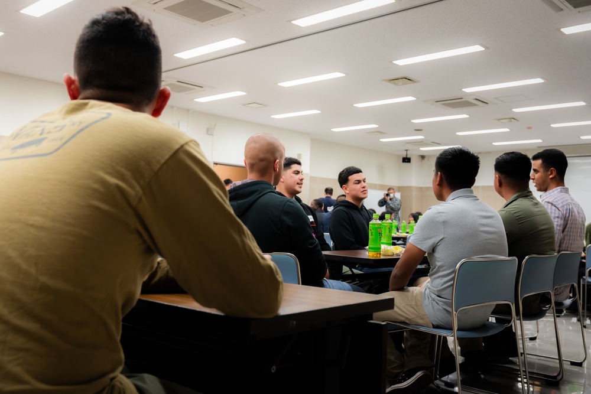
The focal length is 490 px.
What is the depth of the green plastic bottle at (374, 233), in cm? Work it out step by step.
Opposite edges: (375, 213), (373, 258)
Physical span: about 30.9 cm
Span in pixels = sqrt((375 - 373)^2 + (258 - 213)^2) = 45 px
Depth = focal length * physical span / span in pixels = 490 * 30.9 / 45 = 336.5 cm
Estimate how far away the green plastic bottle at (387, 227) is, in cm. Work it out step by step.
Opposite edges: (386, 213), (386, 245)
Physical span: about 27.3 cm
Span in pixels = 245 - 213 = 32 px
Depth = focal length * physical span / span in pixels = 490 * 27.3 / 32 = 418.0 cm
